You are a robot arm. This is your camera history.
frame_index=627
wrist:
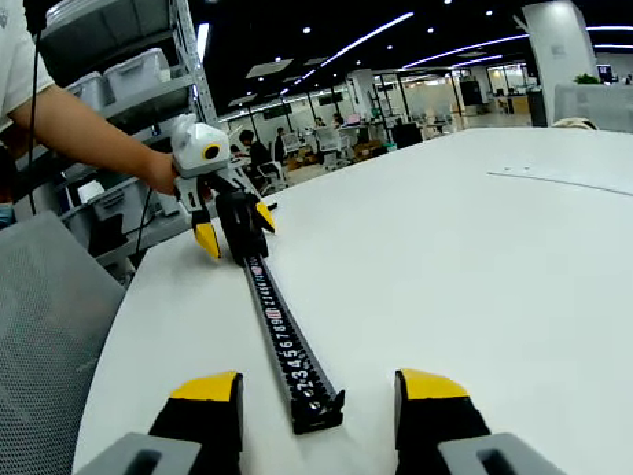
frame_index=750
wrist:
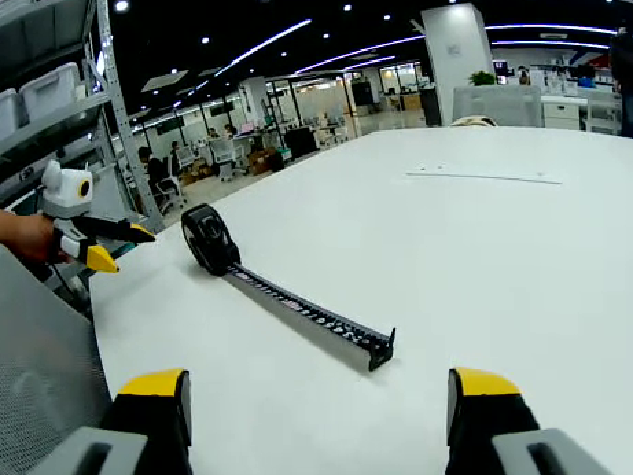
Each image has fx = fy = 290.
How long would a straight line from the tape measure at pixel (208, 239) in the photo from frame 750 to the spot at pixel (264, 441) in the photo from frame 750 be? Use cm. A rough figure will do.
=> 25cm
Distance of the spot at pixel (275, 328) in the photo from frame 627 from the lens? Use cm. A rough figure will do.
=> 19cm
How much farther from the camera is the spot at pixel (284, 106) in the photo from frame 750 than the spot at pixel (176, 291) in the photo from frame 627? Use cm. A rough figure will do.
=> 510cm
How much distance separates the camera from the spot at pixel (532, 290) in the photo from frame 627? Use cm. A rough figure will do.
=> 15cm
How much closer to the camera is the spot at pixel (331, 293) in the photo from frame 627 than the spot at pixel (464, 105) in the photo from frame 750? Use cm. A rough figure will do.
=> 86cm
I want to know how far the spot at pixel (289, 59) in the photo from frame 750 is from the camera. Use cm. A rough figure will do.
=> 520cm
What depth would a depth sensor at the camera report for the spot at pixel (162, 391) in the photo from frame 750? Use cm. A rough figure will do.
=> 11cm
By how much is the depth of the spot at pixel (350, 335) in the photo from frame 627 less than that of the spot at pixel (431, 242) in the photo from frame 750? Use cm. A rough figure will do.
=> 12cm
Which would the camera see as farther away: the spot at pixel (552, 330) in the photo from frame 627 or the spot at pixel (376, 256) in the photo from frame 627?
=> the spot at pixel (376, 256) in the photo from frame 627
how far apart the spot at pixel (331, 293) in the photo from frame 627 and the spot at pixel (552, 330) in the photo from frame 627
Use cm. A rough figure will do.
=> 17cm
